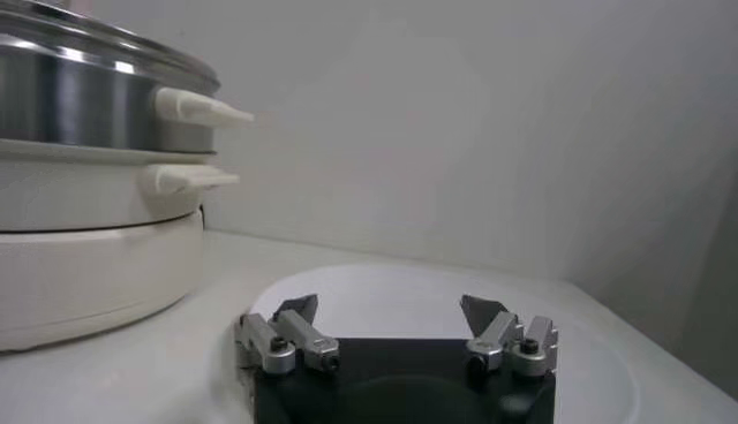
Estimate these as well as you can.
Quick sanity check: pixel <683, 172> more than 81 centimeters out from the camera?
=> Nope
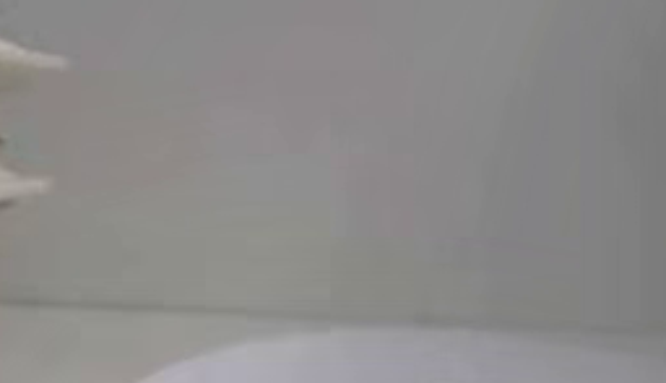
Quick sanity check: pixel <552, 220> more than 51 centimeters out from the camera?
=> Yep
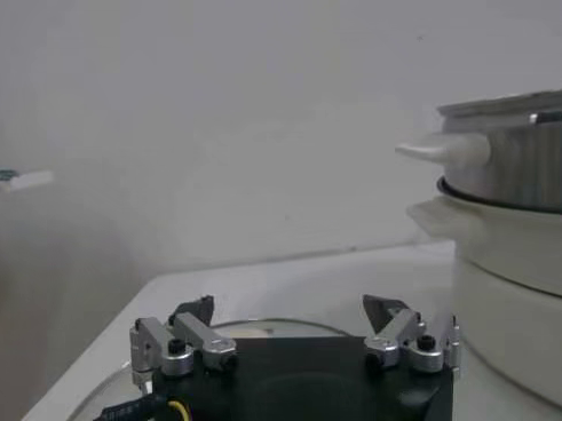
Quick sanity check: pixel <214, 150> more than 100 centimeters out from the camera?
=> Nope
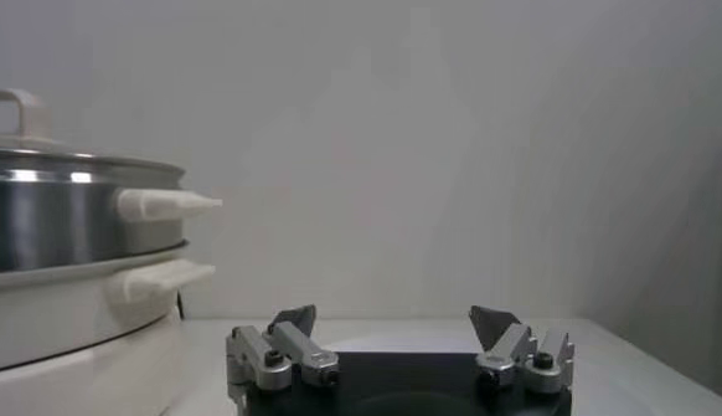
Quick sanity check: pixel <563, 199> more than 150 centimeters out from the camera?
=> Nope
